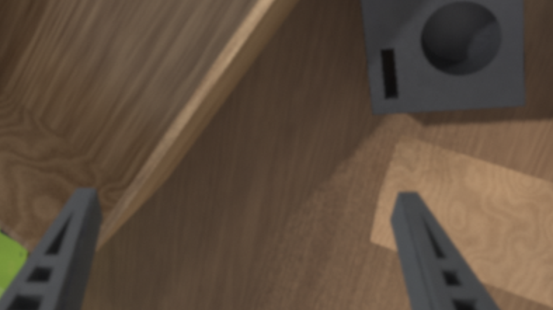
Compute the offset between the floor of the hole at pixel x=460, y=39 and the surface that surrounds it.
Around 0.029m.

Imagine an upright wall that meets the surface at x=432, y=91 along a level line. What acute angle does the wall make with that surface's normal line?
Around 0 deg.

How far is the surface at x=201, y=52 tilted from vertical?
Around 90 deg.

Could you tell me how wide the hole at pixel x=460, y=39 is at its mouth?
Around 0.034m.

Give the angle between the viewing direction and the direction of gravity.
Around 28 deg.

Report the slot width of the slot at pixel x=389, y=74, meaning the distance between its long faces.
Around 0.006m.

